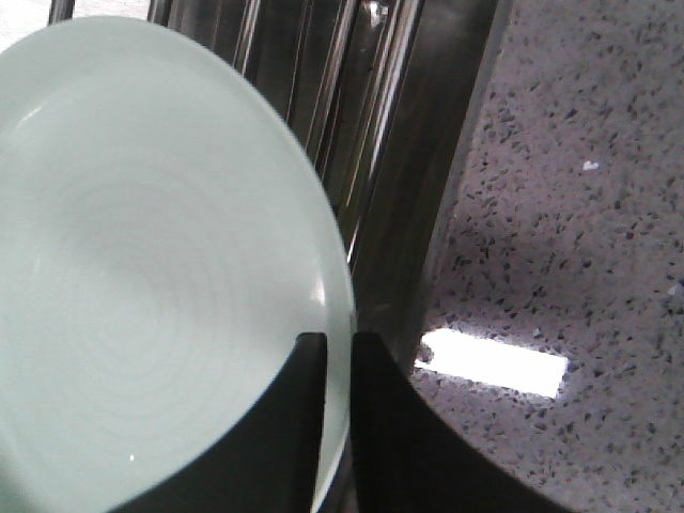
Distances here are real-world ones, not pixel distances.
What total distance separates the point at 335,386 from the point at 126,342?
6.2cm

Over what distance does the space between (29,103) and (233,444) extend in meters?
0.123

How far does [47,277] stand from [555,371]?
15.0 centimetres

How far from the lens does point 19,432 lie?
16.0 cm

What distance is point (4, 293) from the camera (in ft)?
0.514

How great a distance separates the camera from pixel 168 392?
14.8 centimetres

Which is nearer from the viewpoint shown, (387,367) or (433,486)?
(433,486)

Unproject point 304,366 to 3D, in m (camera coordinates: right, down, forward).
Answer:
(-0.007, 0.023, 0.099)

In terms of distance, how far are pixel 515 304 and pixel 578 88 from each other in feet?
0.209

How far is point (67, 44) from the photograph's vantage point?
5.54 inches

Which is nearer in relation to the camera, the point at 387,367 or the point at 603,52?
the point at 387,367

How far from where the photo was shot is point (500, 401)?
6.38 inches

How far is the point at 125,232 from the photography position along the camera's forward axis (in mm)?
147

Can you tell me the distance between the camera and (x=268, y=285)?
0.139 metres

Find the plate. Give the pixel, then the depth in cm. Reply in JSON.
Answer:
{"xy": [140, 266], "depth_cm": 14.6}

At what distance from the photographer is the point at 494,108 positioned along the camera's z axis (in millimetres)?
148

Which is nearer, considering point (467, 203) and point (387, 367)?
point (387, 367)

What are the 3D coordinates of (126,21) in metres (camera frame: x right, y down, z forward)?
(-0.056, -0.057, 0.137)
